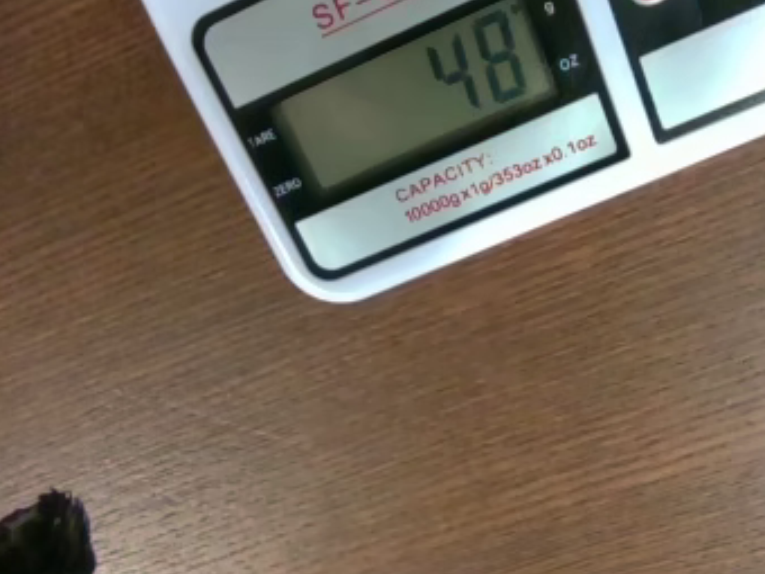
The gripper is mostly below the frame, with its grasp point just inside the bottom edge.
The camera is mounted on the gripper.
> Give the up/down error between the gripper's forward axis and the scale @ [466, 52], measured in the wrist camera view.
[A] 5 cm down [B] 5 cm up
B
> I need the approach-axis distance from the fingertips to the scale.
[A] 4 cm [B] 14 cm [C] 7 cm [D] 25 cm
C
